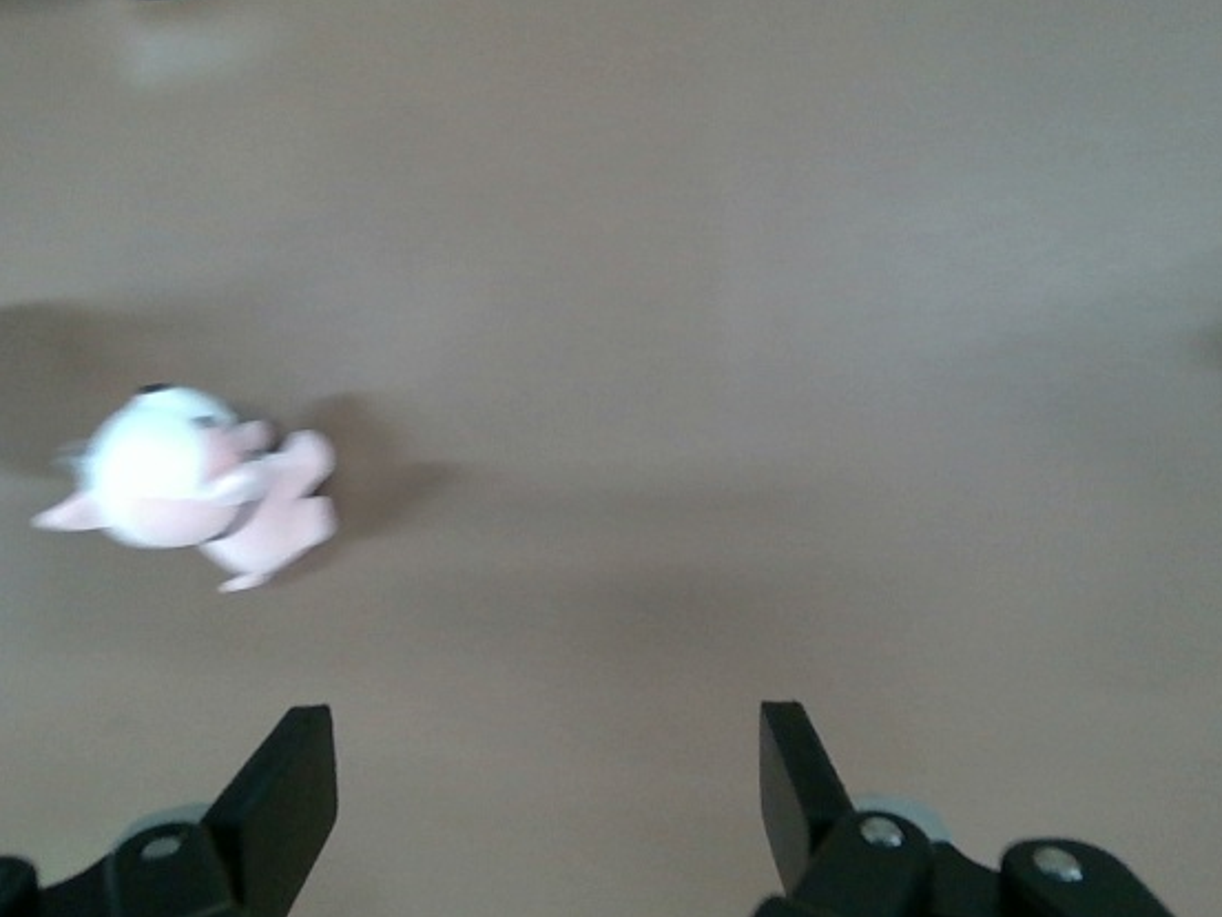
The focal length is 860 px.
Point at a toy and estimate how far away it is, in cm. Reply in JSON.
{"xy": [171, 472], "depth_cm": 57.1}
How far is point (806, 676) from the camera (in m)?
0.616
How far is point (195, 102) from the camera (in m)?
0.729
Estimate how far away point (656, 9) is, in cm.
61.5
